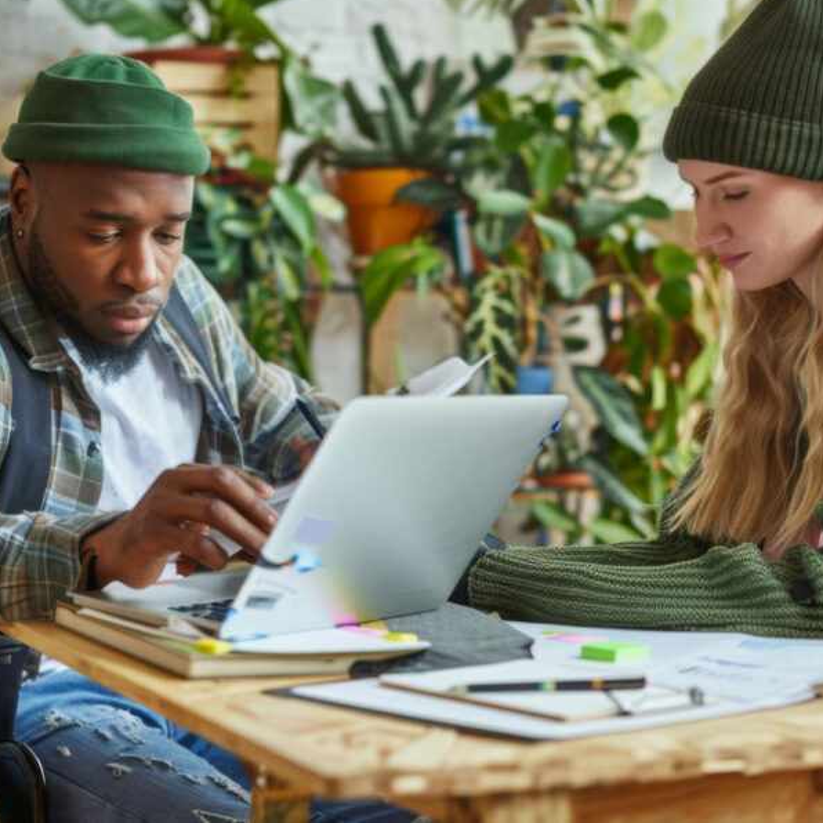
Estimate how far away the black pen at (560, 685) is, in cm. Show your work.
Edges: (450, 689), (647, 683)
Physical size parallel to the image plane ≈ 13.0 cm
Size in the image = √((647 - 450)² + (689 - 683)²) = 197 px
Focal length ≈ 1640 px
Depth = focal length · physical size / size in the image = 1640 · 13.0 / 197 = 108.2 cm
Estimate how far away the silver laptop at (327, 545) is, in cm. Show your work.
Edges: (101, 592), (565, 398)
Physical size parallel to the image plane ≈ 39.3 cm
Size in the image = √((565 - 101)² + (592 - 398)²) = 503 px
Depth = focal length · physical size / size in the image = 1640 · 39.3 / 503 = 128.1 cm
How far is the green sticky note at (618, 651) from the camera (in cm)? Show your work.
Edges: (579, 651), (648, 651)
Physical size parallel to the image plane ≈ 5.1 cm
Size in the image = 648 - 579 = 69 px
Depth = focal length · physical size / size in the image = 1640 · 5.1 / 69 = 121.2 cm
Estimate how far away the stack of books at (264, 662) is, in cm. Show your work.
Edges: (55, 620), (425, 650)
Physical size parallel to the image plane ≈ 27.4 cm
Size in the image = √((425 - 55)² + (650 - 620)²) = 371 px
Depth = focal length · physical size / size in the image = 1640 · 27.4 / 371 = 121.1 cm
